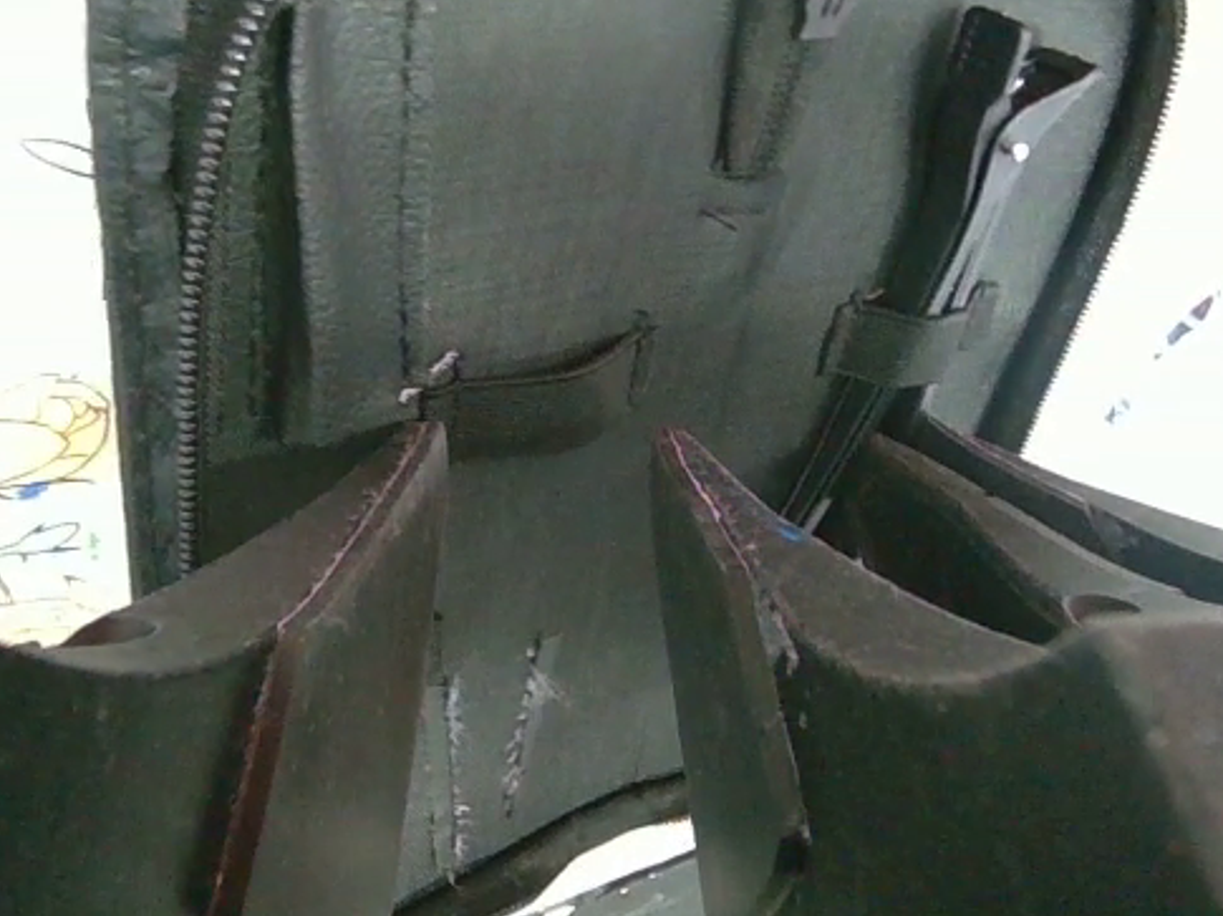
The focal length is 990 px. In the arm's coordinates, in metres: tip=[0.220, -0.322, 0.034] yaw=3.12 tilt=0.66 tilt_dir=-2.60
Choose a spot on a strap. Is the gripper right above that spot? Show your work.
Strap: pixel (556, 410)
Spot straight below the gripper: (517, 421)
Gap right in the picture ≈ 0.006 m
Gap up in the picture ≈ 0.000 m
Picture right, in the arm's axes = (cos(yaw), sin(yaw)) = (cos(3.12), sin(3.12)) = (-1.000, 0.022)
Picture up, in the arm's axes = (-sin(yaw), cos(yaw)) = (-0.022, -1.000)
Move = gap right * picture right + gap up * picture up = 0.006 * (-1.000, 0.022) + 0.000 * (-0.022, -1.000) = (-0.006, 0.000) m
New position = tip + move = (0.220, -0.322) + (-0.006, 0.000) = (0.214, -0.322) m
Length of the move = sqrt((-0.006)^2 + 0.000^2) = 0.006 m
Lined up (within 0.02 m)? 0.006 < 0.02, so yes
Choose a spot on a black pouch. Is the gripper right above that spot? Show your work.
Black pouch: pixel (561, 124)
Spot straight below the gripper: (517, 421)
Gap right in the picture ≈ 0.008 m
Gap up in the picture ≈ 0.047 m
Picture right, in the arm's axes = (cos(yaw), sin(yaw)) = (cos(3.12), sin(3.12)) = (-1.000, 0.022)
Picture up, in the arm's axes = (-sin(yaw), cos(yaw)) = (-0.022, -1.000)
Move = gap right * picture right + gap up * picture up = 0.008 * (-1.000, 0.022) + 0.047 * (-0.022, -1.000) = (-0.009, -0.047) m
New position = tip + move = (0.220, -0.322) + (-0.009, -0.047) = (0.211, -0.369) m
Length of the move = sqrt((-0.009)^2 + (-0.047)^2) = 0.048 m
Lined up (within 0.02 m)? 0.048 >= 0.02, so no
